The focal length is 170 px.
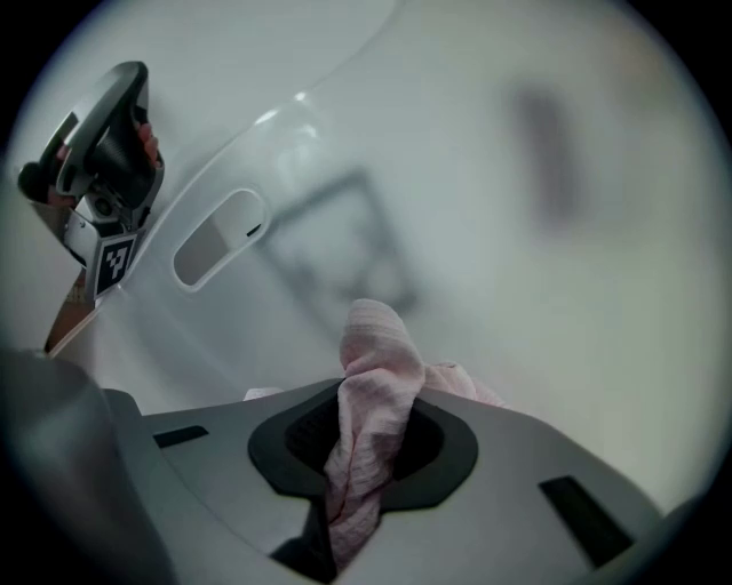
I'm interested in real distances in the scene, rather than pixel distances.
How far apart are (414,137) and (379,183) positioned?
0.092 metres

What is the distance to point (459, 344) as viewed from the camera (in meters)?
0.294

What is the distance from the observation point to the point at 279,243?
0.217m

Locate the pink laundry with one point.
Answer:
(376,344)

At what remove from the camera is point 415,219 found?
0.226m

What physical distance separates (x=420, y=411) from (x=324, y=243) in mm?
214

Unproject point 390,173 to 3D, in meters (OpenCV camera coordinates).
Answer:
(0.031, -0.159, 0.202)

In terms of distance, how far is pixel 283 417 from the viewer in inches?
2.40

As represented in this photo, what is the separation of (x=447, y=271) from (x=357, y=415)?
0.778ft

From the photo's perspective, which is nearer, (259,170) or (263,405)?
(263,405)

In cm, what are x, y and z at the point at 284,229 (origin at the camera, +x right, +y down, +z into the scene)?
(-11.3, -8.6, 21.2)

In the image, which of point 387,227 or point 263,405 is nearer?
point 263,405

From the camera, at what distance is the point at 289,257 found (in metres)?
0.223

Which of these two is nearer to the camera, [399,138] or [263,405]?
[263,405]

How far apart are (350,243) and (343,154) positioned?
0.122 metres

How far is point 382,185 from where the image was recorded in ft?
0.681

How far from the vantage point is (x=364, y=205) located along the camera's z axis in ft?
0.702

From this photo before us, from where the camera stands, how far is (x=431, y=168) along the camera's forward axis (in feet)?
0.673
